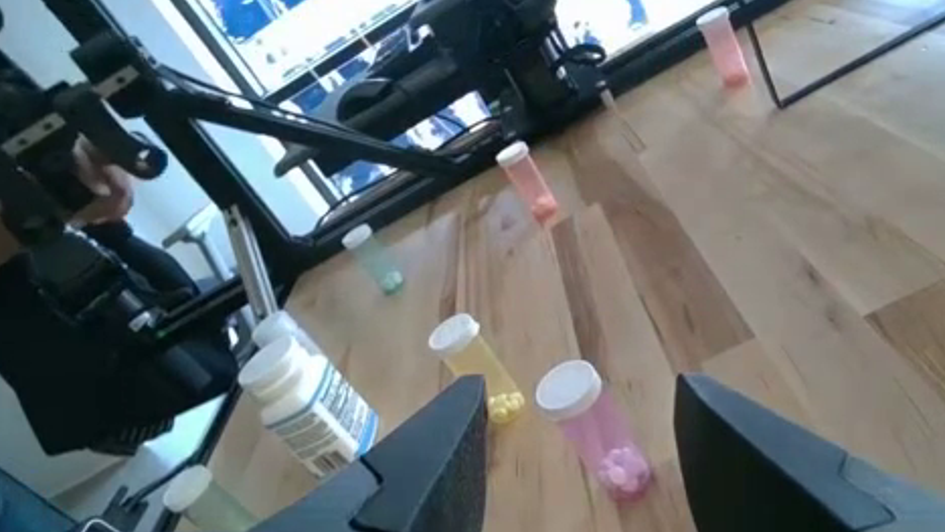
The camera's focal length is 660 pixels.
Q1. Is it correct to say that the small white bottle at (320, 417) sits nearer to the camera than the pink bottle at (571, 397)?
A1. no

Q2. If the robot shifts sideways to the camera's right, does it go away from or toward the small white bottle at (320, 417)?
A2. away from

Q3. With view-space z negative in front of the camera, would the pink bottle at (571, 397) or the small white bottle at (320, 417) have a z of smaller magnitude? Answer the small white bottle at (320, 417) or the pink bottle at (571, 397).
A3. the pink bottle

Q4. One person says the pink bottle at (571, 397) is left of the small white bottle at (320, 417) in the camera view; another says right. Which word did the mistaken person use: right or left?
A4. left

